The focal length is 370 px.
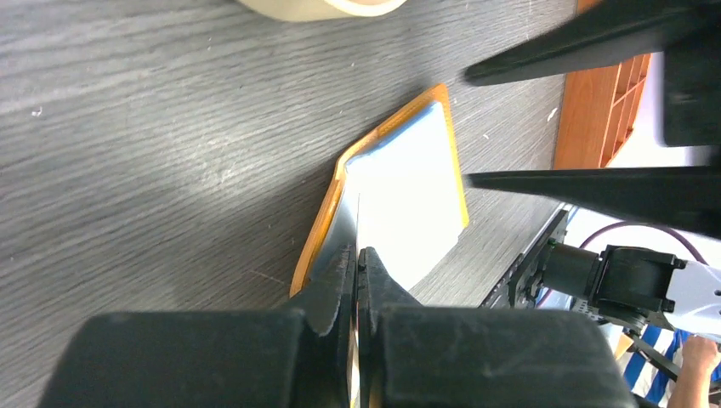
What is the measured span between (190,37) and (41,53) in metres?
0.037

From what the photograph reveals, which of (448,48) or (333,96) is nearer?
(333,96)

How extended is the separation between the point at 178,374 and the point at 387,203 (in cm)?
15.9

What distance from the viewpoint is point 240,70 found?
4.85 inches

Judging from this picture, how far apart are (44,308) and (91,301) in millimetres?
10

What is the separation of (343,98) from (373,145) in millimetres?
29

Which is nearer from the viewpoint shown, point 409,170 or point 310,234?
point 310,234

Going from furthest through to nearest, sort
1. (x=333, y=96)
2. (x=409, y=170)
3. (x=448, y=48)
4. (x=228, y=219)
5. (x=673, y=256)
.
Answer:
(x=673, y=256) > (x=448, y=48) > (x=409, y=170) > (x=333, y=96) > (x=228, y=219)

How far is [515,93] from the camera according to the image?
308mm

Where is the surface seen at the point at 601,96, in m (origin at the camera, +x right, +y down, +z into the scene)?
(0.258, -0.118, 0.388)

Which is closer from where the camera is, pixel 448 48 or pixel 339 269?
pixel 339 269

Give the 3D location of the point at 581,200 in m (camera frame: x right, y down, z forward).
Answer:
(0.073, -0.002, 0.121)

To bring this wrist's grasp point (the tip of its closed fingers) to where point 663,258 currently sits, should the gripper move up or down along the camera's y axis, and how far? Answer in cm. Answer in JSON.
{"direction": "down", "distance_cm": 3.9}

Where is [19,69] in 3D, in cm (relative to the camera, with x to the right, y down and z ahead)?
(-7.8, -3.2, 8.4)

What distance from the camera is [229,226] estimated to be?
134mm

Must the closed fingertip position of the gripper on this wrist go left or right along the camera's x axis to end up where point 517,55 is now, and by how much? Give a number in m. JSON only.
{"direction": "right", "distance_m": 0.059}

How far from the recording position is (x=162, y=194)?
114 millimetres

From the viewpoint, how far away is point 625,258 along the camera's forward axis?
0.417 metres

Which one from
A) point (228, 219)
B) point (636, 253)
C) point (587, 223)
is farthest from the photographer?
point (587, 223)

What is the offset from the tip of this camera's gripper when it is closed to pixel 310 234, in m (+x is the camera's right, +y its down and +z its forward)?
(-0.019, -0.006, 0.014)

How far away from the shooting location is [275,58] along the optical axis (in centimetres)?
13.2

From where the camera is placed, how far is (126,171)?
0.343 feet

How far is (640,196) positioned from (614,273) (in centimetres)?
38.0

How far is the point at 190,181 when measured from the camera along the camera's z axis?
0.391 ft

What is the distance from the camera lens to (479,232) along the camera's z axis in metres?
0.319

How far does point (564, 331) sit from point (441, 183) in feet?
0.619

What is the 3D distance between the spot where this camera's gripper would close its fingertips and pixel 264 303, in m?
0.045
